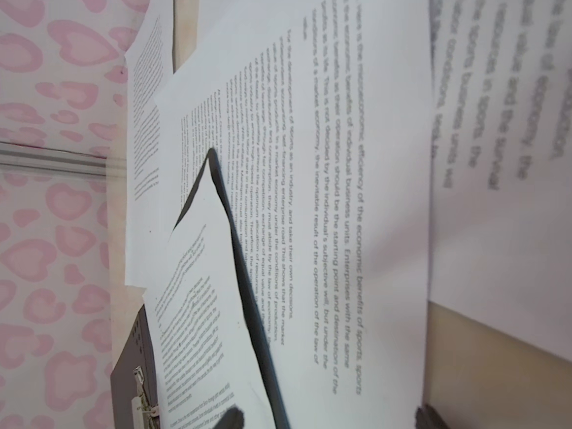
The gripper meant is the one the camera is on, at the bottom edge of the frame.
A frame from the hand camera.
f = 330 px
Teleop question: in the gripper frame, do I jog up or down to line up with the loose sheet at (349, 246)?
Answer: Up.
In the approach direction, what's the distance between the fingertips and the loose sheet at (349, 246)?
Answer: Roughly 4.8 centimeters.
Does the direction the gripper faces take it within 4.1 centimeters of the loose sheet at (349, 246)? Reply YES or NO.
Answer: YES
